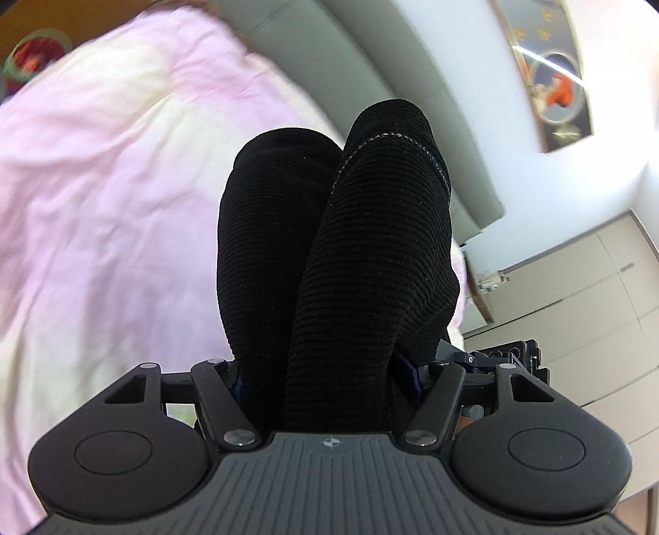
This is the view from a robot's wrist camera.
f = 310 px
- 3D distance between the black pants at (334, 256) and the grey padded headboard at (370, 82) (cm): 112
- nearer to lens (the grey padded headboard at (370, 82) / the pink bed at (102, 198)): pink bed
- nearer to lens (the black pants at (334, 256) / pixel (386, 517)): pixel (386, 517)
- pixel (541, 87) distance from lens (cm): 102
